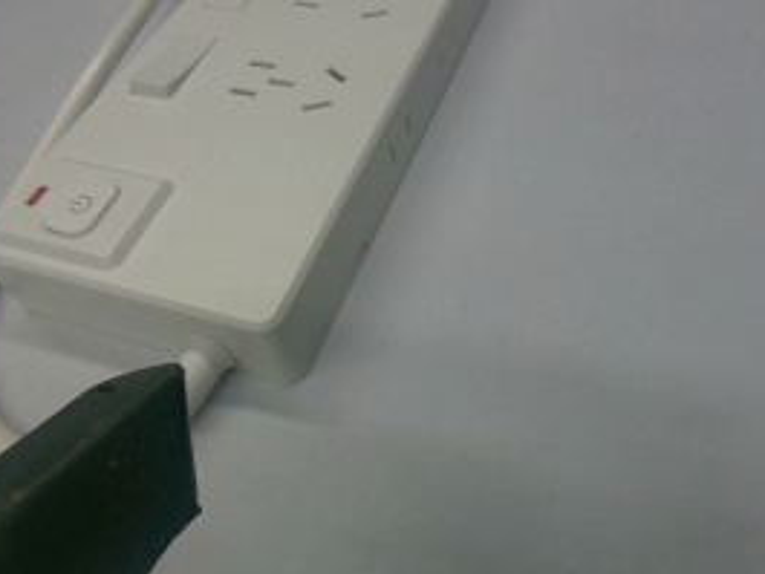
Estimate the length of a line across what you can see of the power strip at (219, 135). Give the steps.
Physical span ≈ 9.0 cm
Edges: (110, 82), (382, 215)
Apparent span = √((382 - 110)² + (215 - 82)²) = 303 px
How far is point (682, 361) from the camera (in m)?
0.154
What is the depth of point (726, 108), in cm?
20.0
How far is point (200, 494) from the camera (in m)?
0.142
